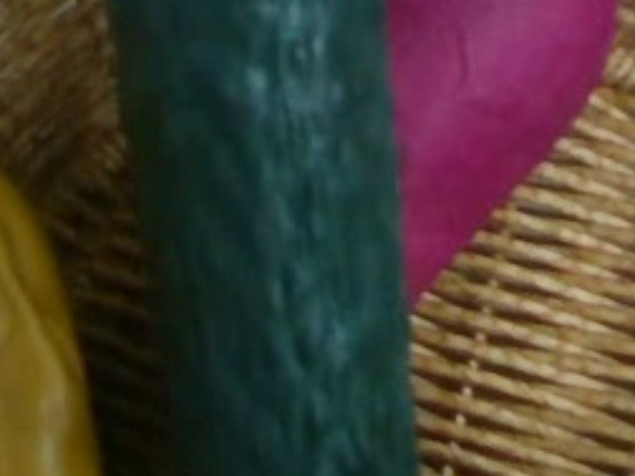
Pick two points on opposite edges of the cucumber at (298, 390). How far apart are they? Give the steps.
Physical size ≈ 3.2 cm
Edges: (172, 406), (410, 377)
Size in the image = √((410 − 172)² + (406 − 377)²) = 240 px
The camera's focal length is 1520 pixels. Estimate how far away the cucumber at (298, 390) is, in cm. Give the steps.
Distance = focal length × physical size ÷ size in the image = 1520 × 3.2 ÷ 240 = 20.3 cm
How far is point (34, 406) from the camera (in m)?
0.222
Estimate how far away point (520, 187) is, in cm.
26.8
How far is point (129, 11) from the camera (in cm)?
19.8
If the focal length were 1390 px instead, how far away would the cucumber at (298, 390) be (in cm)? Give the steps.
Distance = focal length × physical size ÷ size in the image = 1390 × 3.2 ÷ 240 = 18.5 cm
